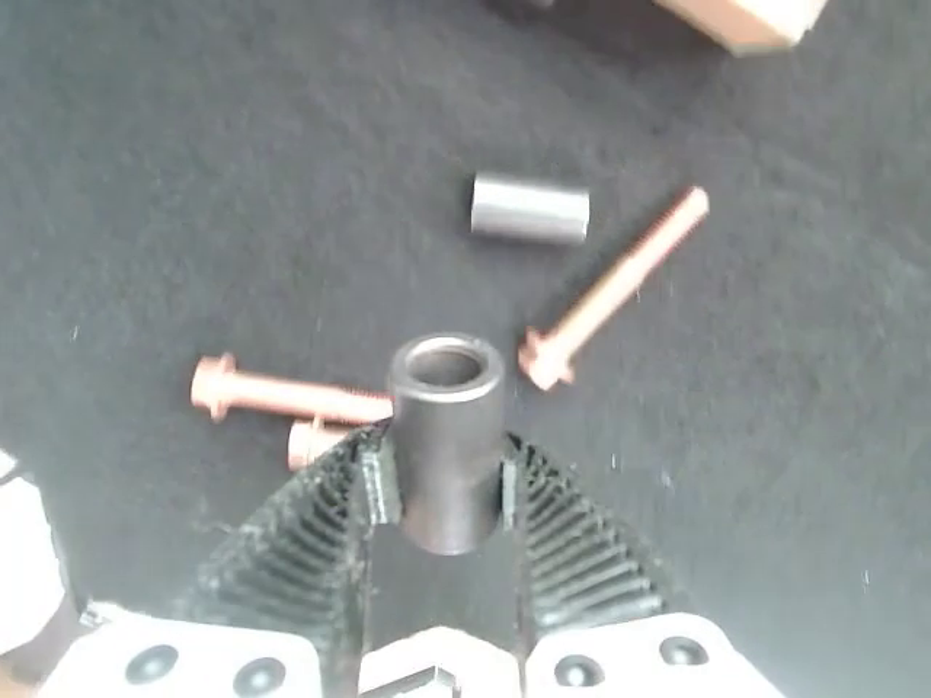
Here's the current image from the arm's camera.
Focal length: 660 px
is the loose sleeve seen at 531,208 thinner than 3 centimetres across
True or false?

True

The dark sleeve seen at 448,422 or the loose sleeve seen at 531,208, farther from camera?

The loose sleeve

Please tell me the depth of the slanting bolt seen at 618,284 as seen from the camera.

20.8 centimetres

